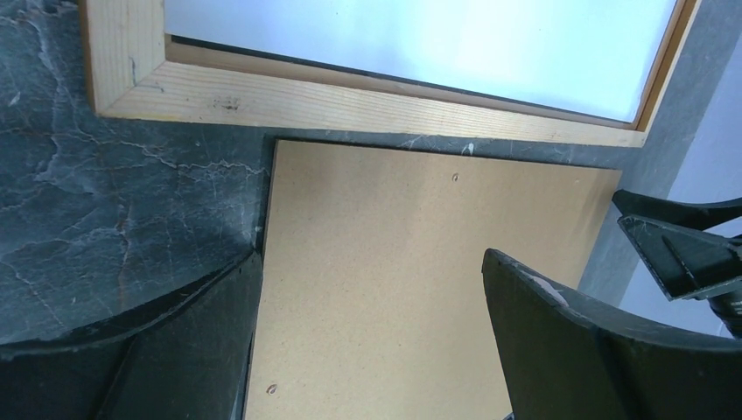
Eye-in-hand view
What's the fingertip-to-target distance if the target is the brown backing board at column 374, row 350?
1. 10.0 centimetres
2. 29.9 centimetres
3. 17.3 centimetres
=> 1
